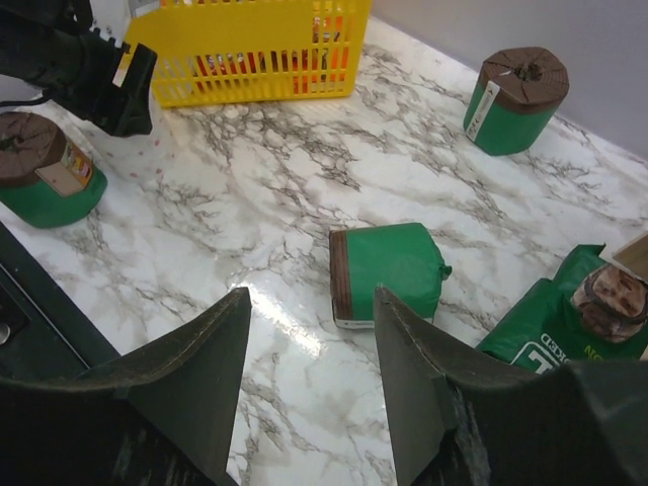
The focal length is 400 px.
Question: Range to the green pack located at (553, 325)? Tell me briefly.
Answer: Around 43.7 cm.

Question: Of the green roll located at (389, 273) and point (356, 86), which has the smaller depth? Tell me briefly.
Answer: The green roll located at (389, 273) is the nearer one.

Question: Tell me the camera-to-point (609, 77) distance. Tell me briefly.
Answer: 56.7 cm or so.

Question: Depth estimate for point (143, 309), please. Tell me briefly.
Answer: About 51.0 cm.

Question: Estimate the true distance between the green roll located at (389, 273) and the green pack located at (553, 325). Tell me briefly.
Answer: They're about 19.6 cm apart.

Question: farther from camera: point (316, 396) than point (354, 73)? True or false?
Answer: False

